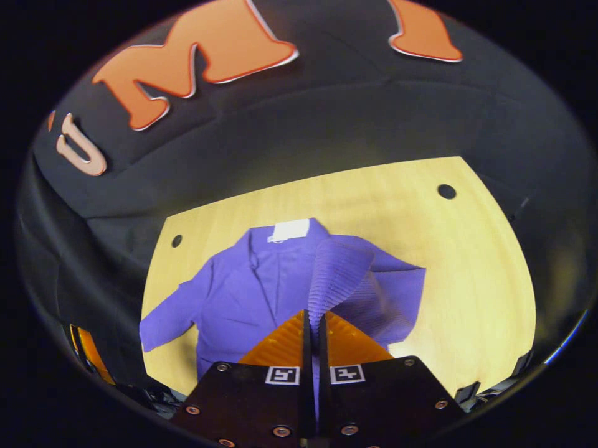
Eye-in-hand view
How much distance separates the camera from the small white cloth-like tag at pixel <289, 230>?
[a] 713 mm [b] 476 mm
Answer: b
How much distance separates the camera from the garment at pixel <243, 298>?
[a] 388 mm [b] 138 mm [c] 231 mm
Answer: a
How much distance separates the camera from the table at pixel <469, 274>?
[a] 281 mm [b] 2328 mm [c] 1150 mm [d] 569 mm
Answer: a
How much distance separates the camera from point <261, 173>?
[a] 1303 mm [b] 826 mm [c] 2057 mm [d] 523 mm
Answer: d
